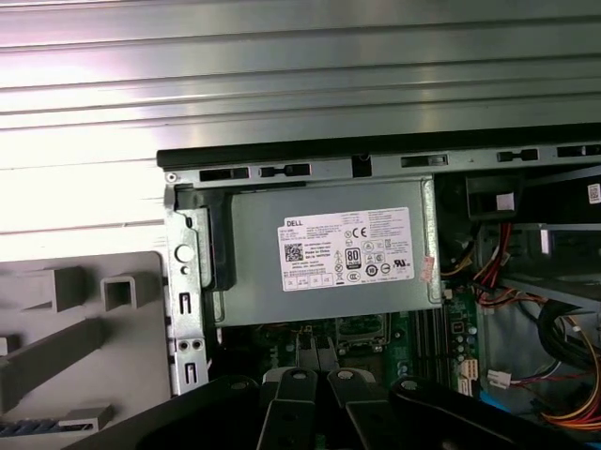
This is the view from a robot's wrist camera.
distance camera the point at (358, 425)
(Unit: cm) approximately 8.5 cm
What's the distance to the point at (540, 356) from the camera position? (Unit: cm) approximately 38.5 cm
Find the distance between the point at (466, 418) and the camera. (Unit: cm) approximately 8.7 cm
